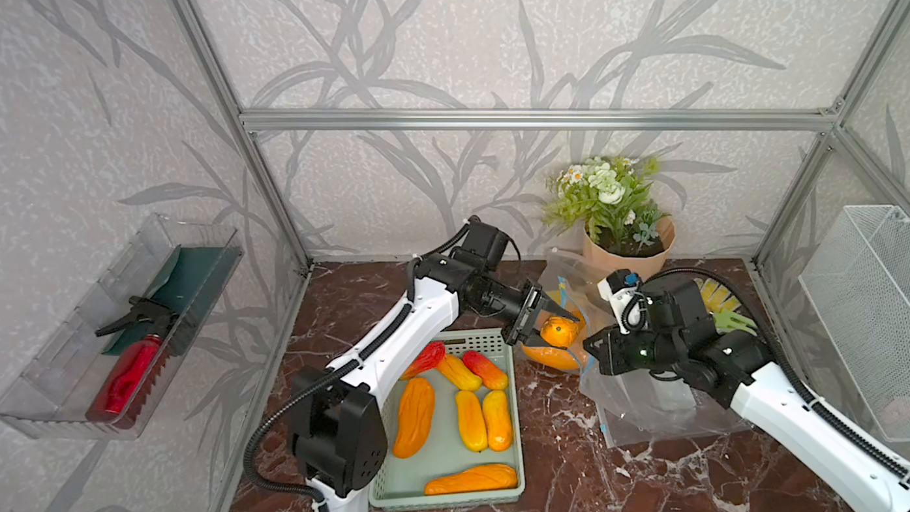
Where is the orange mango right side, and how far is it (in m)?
(496, 408), 0.914 m
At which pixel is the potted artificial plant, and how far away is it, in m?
(608, 197), 0.923 m
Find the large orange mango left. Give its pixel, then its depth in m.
(416, 404), 0.905 m
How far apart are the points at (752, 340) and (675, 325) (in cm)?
8.7
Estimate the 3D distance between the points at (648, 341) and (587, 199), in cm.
39.8
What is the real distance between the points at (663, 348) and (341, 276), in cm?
85.8
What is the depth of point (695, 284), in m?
0.584
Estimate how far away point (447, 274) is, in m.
0.633
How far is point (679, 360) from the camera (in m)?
0.576
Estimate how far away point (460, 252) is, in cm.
69.7
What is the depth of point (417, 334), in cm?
56.6
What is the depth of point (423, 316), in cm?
57.7
